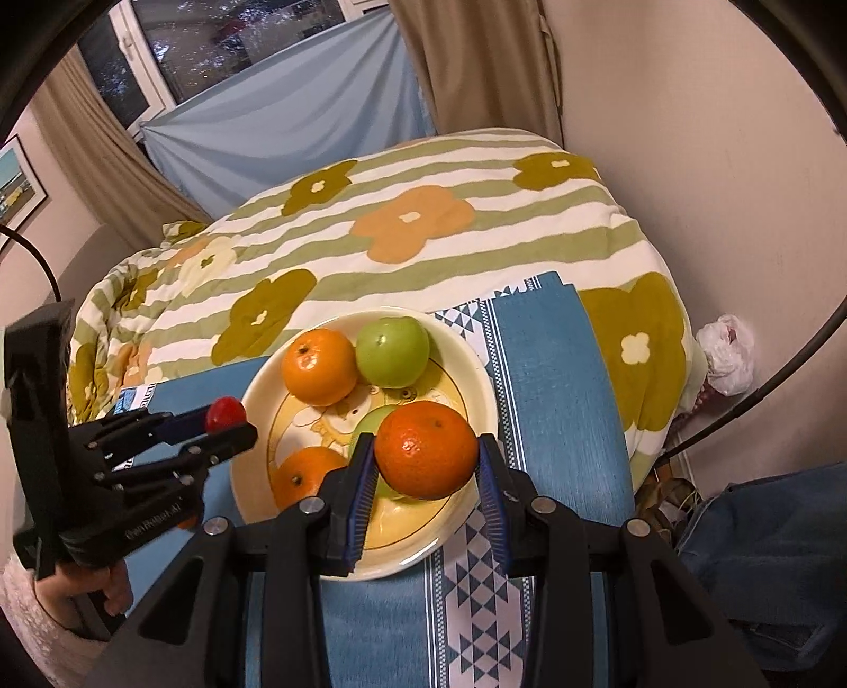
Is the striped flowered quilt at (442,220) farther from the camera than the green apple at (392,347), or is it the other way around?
The striped flowered quilt

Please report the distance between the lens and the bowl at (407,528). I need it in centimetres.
18 centimeters

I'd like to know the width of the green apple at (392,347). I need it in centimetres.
5 centimeters

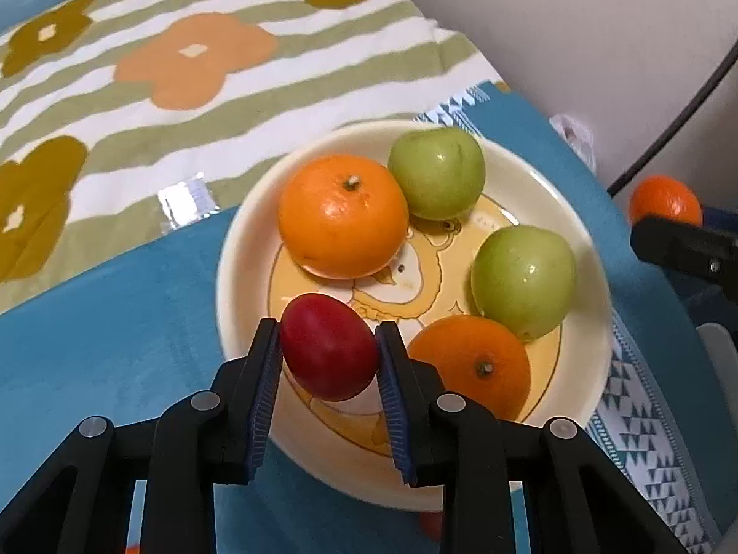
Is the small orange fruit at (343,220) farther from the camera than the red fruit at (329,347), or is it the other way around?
The small orange fruit

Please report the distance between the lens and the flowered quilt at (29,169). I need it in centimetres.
44 centimeters

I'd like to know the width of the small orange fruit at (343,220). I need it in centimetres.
6 centimeters

